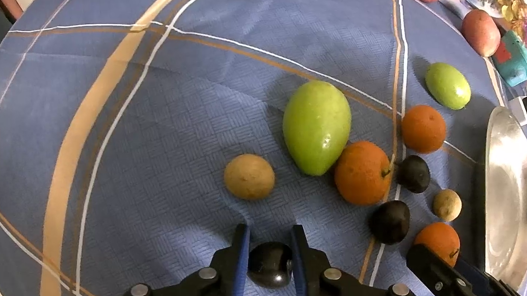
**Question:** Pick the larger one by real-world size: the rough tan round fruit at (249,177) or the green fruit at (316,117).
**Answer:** green fruit

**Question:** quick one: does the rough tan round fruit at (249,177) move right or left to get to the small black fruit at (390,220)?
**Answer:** right

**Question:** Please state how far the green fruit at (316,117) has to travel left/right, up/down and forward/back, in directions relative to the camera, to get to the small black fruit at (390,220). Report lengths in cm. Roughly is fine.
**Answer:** 5 right, 6 down, 1 forward

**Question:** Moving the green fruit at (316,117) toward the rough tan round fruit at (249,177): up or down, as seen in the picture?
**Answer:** down

